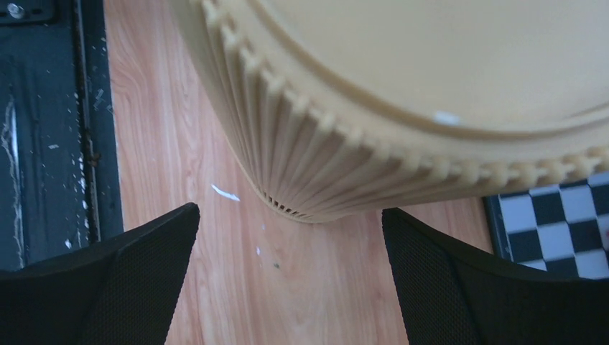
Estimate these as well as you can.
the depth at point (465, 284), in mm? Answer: Approx. 75 mm.
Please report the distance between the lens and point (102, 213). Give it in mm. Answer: Approx. 329 mm.
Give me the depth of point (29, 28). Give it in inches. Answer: Approx. 13.3 in.
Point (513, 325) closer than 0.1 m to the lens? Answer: Yes.
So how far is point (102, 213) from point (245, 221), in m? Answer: Approx. 0.154 m.
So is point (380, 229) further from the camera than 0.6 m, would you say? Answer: No.
